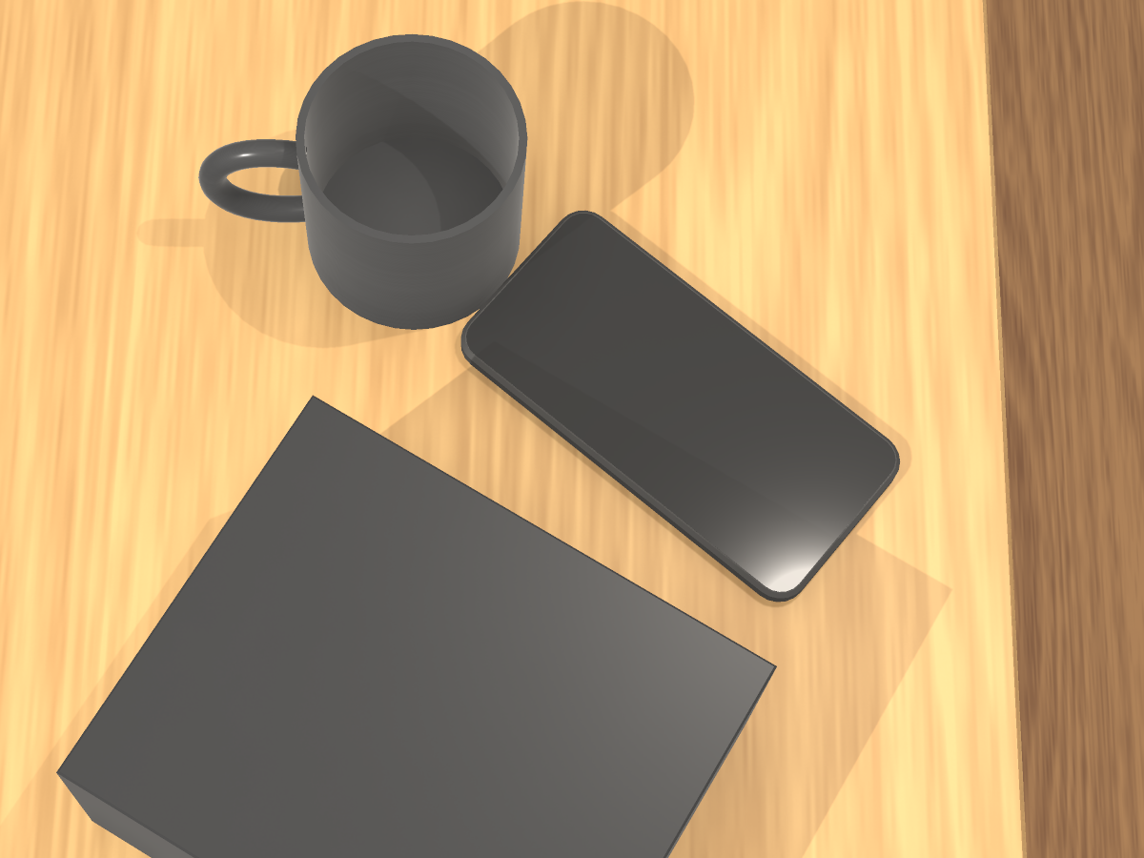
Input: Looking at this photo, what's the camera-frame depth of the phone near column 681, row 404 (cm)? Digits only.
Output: 90.3
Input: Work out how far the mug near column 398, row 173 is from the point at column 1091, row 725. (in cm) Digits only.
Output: 105.3
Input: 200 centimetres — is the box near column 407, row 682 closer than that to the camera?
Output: Yes.
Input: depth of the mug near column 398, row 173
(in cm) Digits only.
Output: 93.3
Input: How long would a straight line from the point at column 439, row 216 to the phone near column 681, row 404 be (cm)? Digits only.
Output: 11.8
